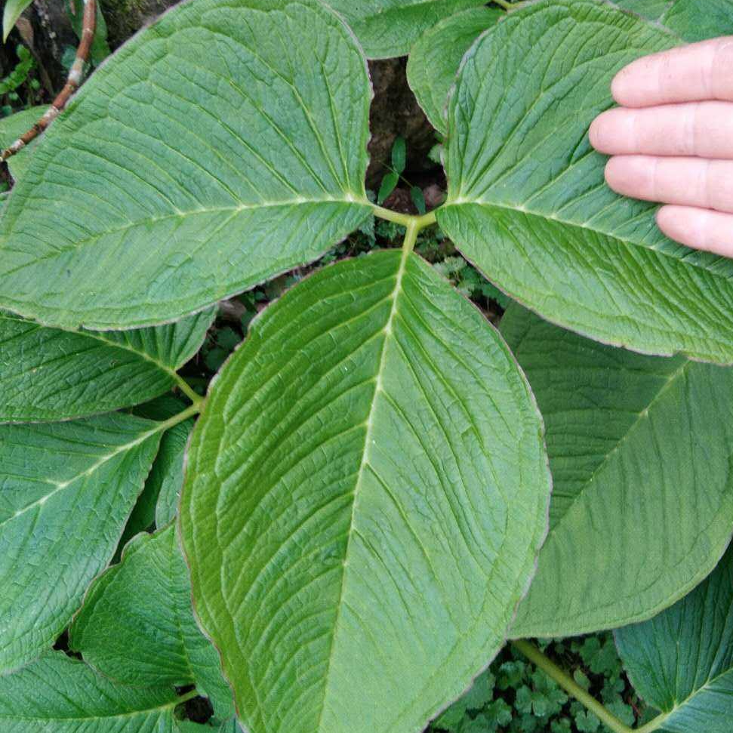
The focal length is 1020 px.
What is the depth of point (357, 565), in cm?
38.7
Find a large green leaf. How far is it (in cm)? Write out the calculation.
Location: (629, 475)
Edge pixels: (619, 625), (629, 351)
Apparent size = sqrt((629 - 619)**2 + (625 - 351)**2) = 274 px
Physical size ~ 13.0 cm
Depth = focal length * physical size / apparent size = 1020 * 13.0 / 274 = 48.4 cm
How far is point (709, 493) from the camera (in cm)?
47.7
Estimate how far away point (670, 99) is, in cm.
41.6
